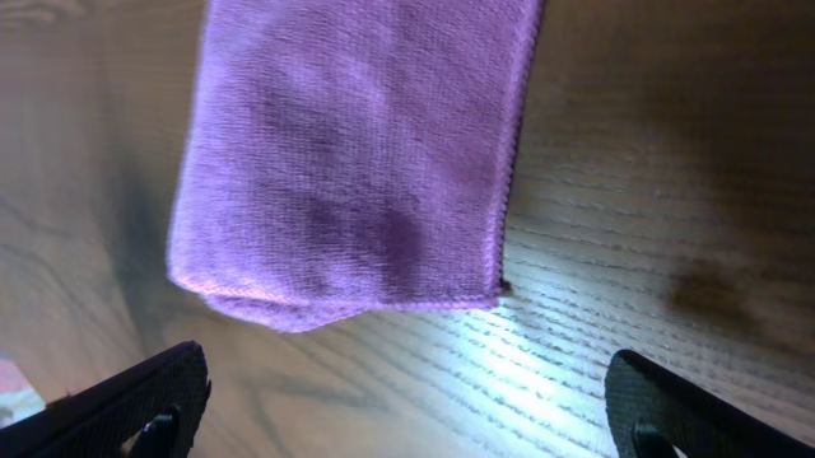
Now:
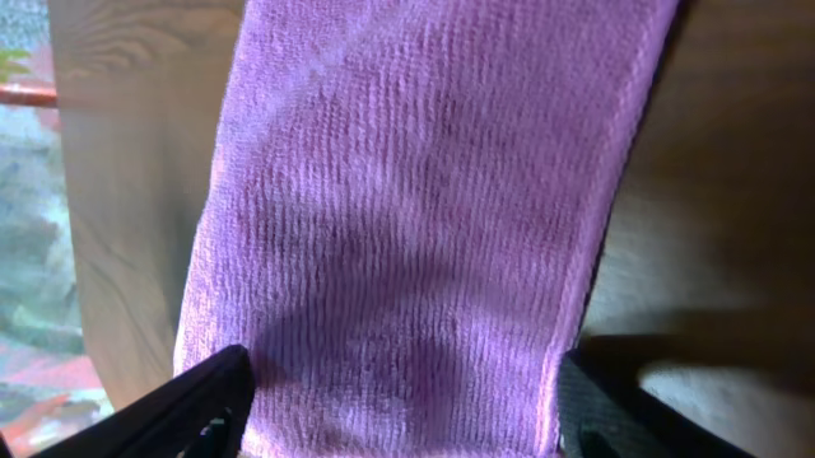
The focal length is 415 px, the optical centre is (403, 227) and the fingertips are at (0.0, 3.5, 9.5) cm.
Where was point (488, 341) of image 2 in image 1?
[444, 212]
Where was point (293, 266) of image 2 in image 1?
[293, 148]
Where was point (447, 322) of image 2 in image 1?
[412, 201]
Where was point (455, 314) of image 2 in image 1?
[417, 194]
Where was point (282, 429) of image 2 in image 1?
[284, 279]
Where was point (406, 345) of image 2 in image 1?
[380, 216]
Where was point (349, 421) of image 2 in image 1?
[337, 273]
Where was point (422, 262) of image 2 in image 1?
[390, 150]
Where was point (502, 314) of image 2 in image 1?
[453, 187]
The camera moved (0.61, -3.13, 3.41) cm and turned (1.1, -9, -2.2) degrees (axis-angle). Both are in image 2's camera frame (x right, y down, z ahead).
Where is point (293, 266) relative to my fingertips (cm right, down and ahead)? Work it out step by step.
In image 1: (293, 148)
Lens distortion: small
Corrected for the turn = (293, 148) rotated by (-1.1, 9, 2.2) degrees = (364, 156)
Shift in y = 156 - 266 = -110 px
Pixels from centre = 156 - 227 = -71 px
Depth = (focal length × move down - pixels from centre × move ahead) / shift = (415 × (-3.13) - (-71) × 3.41) / (-110) = (-1298.95 - (-242.11)) / (-110) = -1056.84 / (-110) = 9.6 cm
Right of the camera = (x - centre x) × depth / focal length = (293 - 403) × 9.6 / 415 = -2.5 cm
Down from the camera = (y - centre y) × depth / focal length = (266 - 227) × 9.6 / 415 = 0.9 cm
From the fingertips = (right, down, depth) - fingertips = (-2.5, 0.9, 9.6) - (0.0, 3.5, 9.5) = (-2.5, -2.6, 0.1) cm
Would closing now pinch that exact spot? no
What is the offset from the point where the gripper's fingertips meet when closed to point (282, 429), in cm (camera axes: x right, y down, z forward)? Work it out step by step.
In image 1: (284, 279)
Lens distortion: small
Corrected for the turn = (284, 279) rotated by (-1.1, 9, 2.2) degrees = (350, 282)
Shift in y = 282 - 429 = -147 px
Pixels from centre = 282 - 227 = 55 px
Depth = (focal length × move down - pixels from centre × move ahead) / shift = (415 × (-3.13) - 55 × 3.41) / (-147) = (-1298.95 - 187.55) / (-147) = -1486.5 / (-147) = 10.1 cm
Right of the camera = (x - centre x) × depth / focal length = (282 - 403) × 10.1 / 415 = -2.9 cm
Down from the camera = (y - centre y) × depth / focal length = (429 - 227) × 10.1 / 415 = 4.9 cm
From the fingertips = (right, down, depth) - fingertips = (-2.9, 4.9, 10.1) - (0.0, 3.5, 9.5) = (-2.9, 1.4, 0.6) cm
Would closing now pinch that exact spot? maybe
